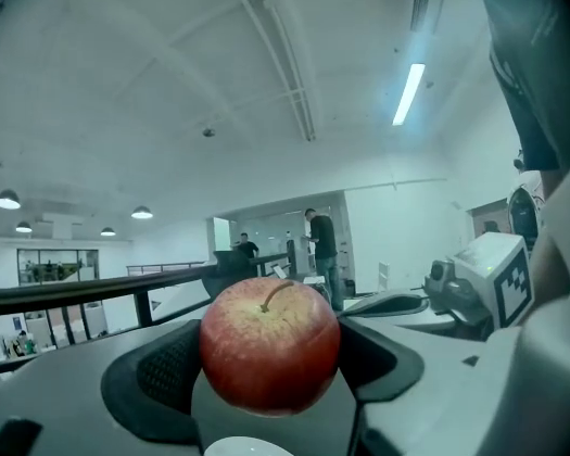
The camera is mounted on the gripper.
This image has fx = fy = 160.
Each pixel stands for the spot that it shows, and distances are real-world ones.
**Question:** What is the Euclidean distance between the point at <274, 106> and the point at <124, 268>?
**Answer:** about 675.6 centimetres

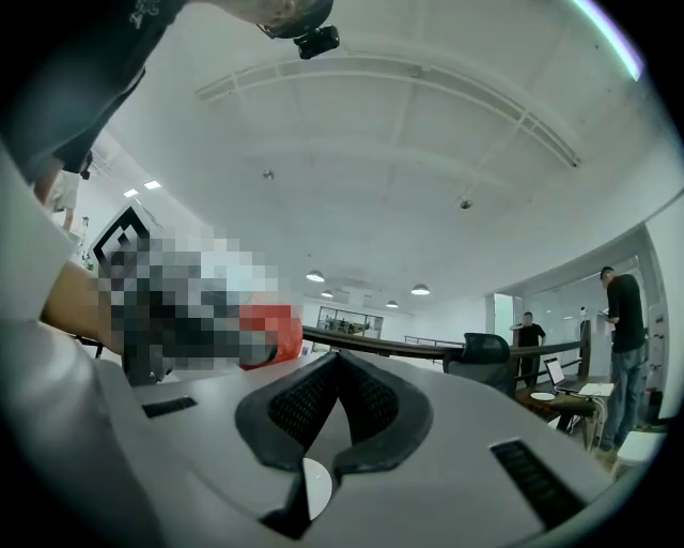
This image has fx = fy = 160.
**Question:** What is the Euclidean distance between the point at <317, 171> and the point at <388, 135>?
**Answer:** about 135.7 centimetres

